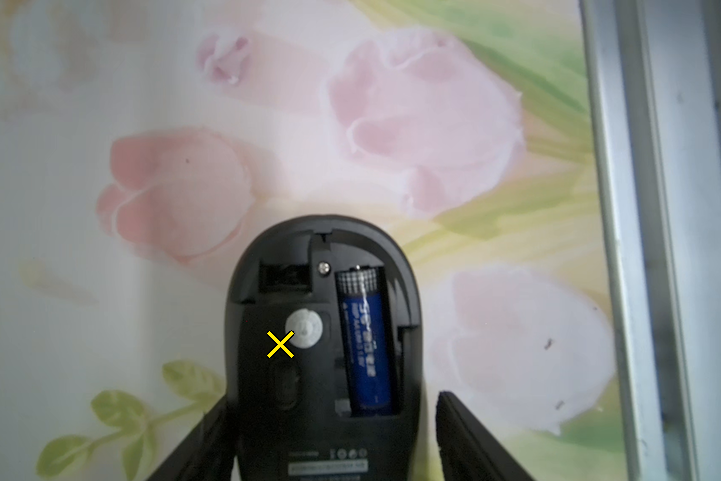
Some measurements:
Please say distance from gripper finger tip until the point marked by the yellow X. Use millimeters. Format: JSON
{"answer_mm": 35}

